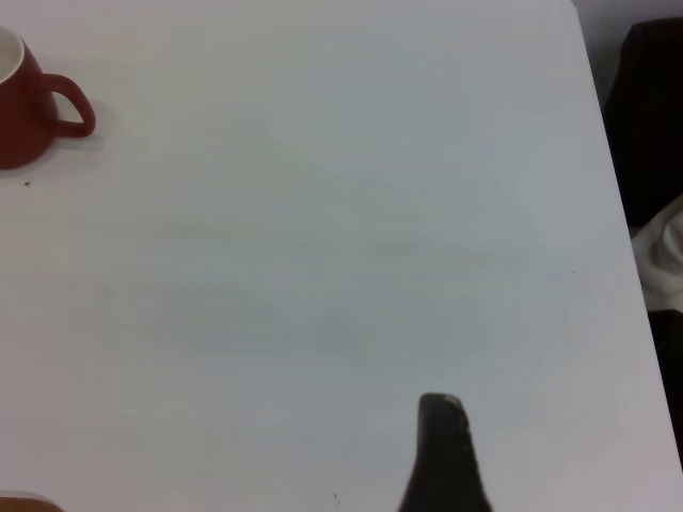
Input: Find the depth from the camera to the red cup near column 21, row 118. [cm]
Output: 52.1 centimeters
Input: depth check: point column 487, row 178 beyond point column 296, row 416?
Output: yes
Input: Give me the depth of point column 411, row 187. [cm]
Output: 59.3 centimeters
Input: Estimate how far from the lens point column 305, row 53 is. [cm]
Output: 66.6 centimeters
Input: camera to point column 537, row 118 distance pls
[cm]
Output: 65.0 centimeters
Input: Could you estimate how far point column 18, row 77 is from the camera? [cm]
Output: 49.1 centimeters
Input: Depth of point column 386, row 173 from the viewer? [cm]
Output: 59.9 centimeters
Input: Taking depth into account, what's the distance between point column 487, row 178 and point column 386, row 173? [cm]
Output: 9.4 centimeters
